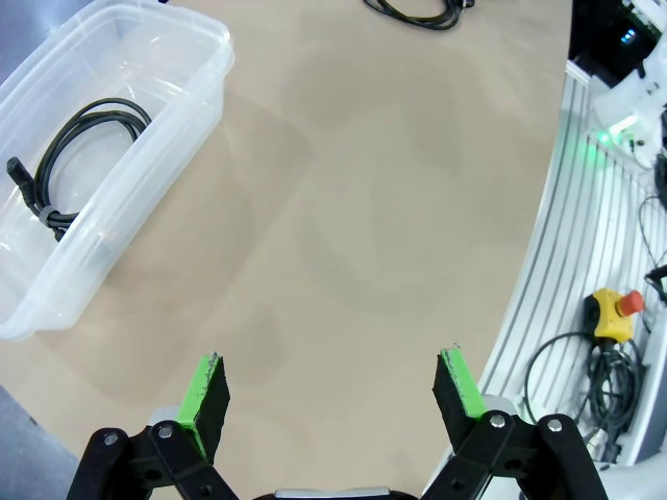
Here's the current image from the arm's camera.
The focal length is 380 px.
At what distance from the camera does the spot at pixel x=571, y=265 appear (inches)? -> 23 inches
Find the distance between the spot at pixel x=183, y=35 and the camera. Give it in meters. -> 0.31 meters
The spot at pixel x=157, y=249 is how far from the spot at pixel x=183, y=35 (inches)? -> 8 inches
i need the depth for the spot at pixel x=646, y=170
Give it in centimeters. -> 66 centimeters
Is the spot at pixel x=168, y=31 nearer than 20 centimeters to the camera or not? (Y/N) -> N
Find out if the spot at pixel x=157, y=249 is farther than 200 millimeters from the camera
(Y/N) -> Y
